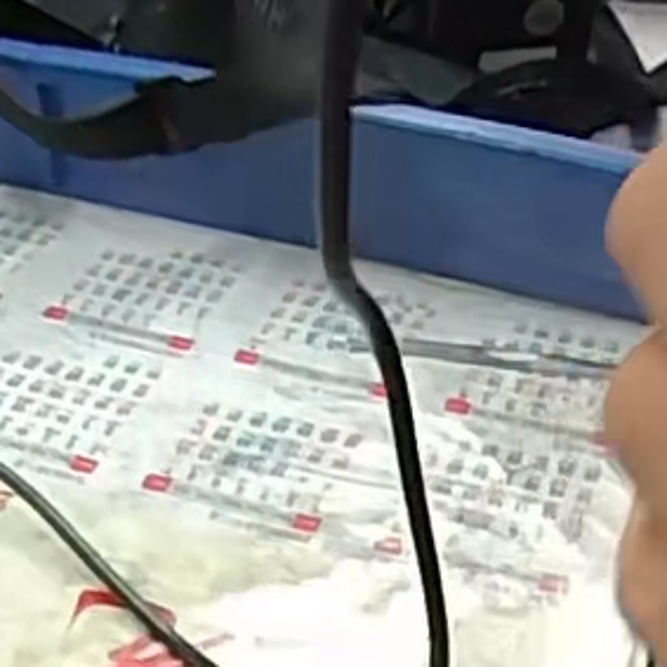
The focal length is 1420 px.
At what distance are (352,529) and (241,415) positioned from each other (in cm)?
7.0

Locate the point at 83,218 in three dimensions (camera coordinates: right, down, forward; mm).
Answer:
(-104, -48, 593)

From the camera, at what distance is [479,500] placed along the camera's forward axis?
46.3 centimetres

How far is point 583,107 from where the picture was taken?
588mm

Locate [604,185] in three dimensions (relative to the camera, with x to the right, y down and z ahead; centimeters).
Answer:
(9.5, -5.2, 49.2)

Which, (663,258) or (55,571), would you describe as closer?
(663,258)

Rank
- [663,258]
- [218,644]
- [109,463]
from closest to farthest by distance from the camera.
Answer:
[663,258] < [218,644] < [109,463]

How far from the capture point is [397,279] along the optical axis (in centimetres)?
55.5

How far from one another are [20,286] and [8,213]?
4.8 centimetres

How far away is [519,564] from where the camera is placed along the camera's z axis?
1.444ft

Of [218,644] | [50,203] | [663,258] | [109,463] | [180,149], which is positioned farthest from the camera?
[50,203]

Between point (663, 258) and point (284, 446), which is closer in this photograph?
point (663, 258)

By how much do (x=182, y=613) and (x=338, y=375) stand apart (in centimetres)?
12.2

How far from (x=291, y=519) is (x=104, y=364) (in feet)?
0.35

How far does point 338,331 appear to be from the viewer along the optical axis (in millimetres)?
534

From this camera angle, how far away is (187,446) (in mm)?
488

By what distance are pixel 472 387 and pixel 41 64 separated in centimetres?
21.0

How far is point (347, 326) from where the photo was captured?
0.54m

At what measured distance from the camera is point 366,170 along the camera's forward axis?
1.757 ft

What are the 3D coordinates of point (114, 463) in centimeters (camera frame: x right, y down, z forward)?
(-7.4, 4.4, 48.2)

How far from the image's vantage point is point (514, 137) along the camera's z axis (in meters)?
0.50

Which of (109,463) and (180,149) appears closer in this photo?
(109,463)

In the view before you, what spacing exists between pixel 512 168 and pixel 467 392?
82mm
